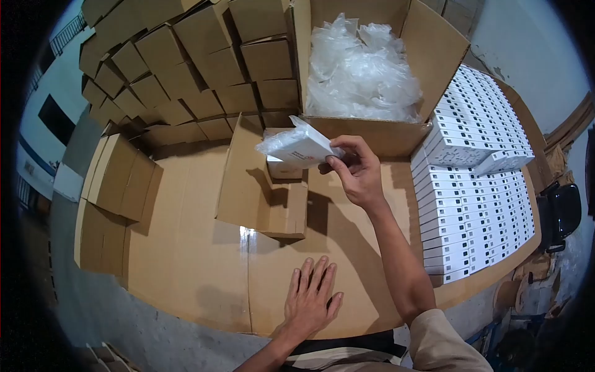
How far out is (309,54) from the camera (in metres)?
0.387

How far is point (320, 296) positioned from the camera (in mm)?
324

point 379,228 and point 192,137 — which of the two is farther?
point 192,137

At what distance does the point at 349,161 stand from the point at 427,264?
12.13 inches

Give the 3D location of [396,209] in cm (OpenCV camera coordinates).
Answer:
(21.3, 9.0, 43.3)

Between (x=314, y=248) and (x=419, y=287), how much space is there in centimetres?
23.8

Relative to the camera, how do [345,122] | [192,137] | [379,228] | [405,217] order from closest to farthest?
[379,228], [345,122], [405,217], [192,137]

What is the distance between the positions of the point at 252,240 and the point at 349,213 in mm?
232

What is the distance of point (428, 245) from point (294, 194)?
34.5cm

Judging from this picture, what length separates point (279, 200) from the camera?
438mm

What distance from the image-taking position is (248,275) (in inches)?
14.39

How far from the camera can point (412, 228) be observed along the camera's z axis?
409 mm

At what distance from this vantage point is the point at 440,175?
37.8 centimetres

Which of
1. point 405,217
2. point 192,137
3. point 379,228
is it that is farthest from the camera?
point 192,137

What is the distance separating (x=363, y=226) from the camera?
1.360ft

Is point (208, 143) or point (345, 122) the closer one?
point (345, 122)

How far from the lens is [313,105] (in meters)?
0.379

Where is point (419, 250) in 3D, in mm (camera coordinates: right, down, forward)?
(265, 187, 380)

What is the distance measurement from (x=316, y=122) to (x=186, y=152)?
408mm

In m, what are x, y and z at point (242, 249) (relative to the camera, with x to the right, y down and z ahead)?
(-0.156, 0.174, 0.393)

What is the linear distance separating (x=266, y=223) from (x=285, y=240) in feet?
0.183

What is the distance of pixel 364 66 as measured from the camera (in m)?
0.382
